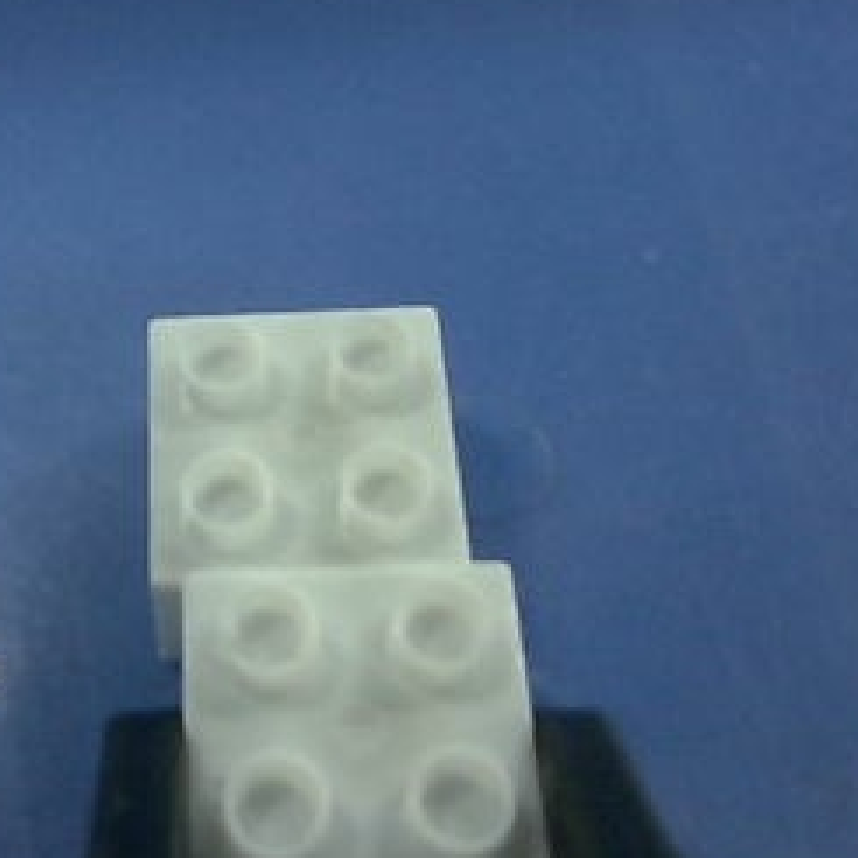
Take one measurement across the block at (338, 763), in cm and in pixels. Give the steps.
Real span: about 3.0 cm
Edge pixels: (192, 768), (535, 758)
Apparent span = sqrt((535 - 192)^2 + (768 - 758)^2) = 343 px
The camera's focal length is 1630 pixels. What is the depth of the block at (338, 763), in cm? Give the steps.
Distance = focal length * real span / apparent span = 1630 * 3.0 / 343 = 14.3 cm
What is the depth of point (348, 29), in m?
0.232
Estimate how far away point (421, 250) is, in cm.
20.8
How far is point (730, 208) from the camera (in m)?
0.212
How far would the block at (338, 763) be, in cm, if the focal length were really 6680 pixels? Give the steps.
Distance = focal length * real span / apparent span = 6680 * 3.0 / 343 = 58.4 cm
